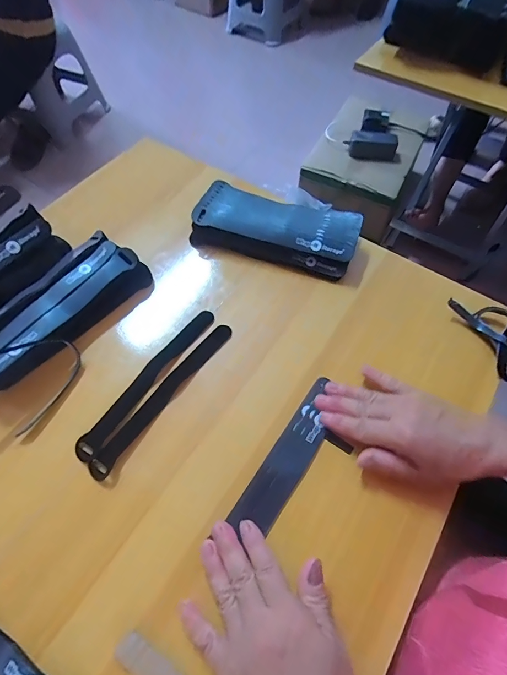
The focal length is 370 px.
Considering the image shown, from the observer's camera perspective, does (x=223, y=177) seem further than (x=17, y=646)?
Yes

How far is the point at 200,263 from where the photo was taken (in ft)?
1.645

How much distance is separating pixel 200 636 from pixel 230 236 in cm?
38.9

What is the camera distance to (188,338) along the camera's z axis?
1.348 ft

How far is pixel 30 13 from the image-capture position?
1.112 m

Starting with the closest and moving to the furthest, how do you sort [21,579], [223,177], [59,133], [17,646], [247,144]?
[17,646], [21,579], [223,177], [59,133], [247,144]

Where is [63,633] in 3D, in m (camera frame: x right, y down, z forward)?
(-0.150, 0.235, 0.290)

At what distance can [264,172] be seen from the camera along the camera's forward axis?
5.471 ft

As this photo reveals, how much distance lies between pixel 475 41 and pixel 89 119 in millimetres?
1335

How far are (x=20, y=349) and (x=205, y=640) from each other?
0.295 meters

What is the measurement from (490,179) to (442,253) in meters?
0.345

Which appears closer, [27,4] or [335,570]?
[335,570]

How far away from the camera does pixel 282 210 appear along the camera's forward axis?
18.45 inches

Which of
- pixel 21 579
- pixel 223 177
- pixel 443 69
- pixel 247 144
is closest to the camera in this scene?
pixel 21 579

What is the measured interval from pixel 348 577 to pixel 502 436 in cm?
17.8

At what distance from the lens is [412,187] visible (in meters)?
1.363

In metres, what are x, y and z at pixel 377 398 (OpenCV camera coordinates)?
(0.118, 0.058, 0.350)

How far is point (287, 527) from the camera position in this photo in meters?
0.343

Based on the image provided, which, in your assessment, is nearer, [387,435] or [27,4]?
[387,435]

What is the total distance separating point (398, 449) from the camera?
315 mm

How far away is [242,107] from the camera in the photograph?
174.2cm

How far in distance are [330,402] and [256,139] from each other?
65.62 inches

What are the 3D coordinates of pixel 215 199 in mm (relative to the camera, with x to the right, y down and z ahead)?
(-48, -176, 467)
